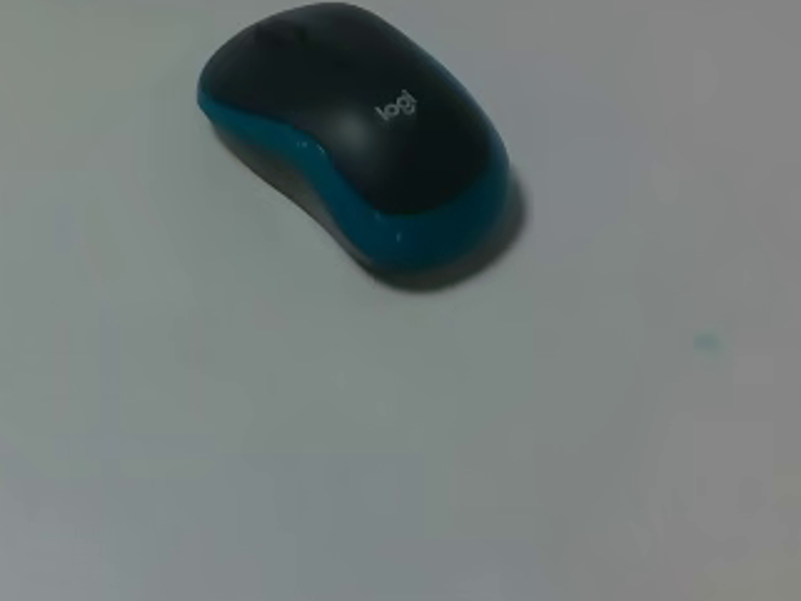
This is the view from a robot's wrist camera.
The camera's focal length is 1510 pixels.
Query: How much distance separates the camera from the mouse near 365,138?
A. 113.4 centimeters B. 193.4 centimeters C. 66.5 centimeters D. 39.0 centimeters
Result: D.
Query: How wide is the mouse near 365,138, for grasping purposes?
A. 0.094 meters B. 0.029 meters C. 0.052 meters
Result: C.
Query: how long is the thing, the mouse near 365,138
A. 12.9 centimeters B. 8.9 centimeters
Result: B.
